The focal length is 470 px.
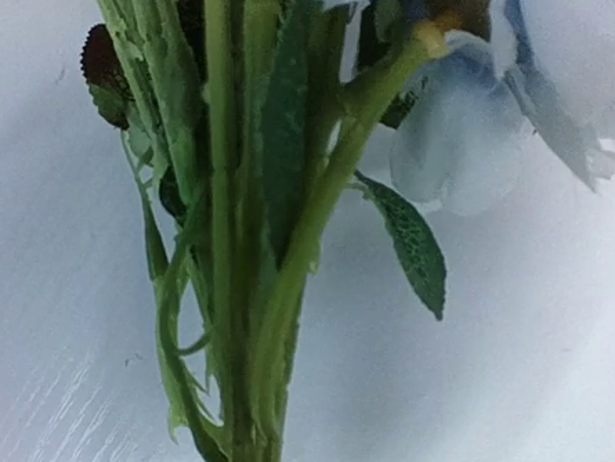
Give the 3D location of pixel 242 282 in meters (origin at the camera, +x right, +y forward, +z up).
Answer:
(-0.010, 0.072, -0.008)

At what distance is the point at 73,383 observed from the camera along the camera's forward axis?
0.120 m

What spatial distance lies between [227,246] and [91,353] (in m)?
0.076

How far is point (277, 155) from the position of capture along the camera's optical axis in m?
0.070

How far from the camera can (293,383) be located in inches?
4.96

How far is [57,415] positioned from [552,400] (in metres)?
0.156

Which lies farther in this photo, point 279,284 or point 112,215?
point 112,215

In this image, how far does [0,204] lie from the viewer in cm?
12.0

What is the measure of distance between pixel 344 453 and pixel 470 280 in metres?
0.062

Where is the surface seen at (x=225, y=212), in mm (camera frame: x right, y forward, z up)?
(-13, 72, 3)

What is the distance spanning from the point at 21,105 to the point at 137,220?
0.176 ft

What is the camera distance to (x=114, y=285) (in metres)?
0.123

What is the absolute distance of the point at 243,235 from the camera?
72 millimetres

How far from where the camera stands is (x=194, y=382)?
0.372 feet

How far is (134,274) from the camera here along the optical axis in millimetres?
123

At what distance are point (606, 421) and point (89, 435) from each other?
17.3cm

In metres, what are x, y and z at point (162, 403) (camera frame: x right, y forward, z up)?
(-0.040, 0.122, -0.049)

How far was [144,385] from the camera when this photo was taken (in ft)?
0.401

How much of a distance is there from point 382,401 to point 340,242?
4.7 cm
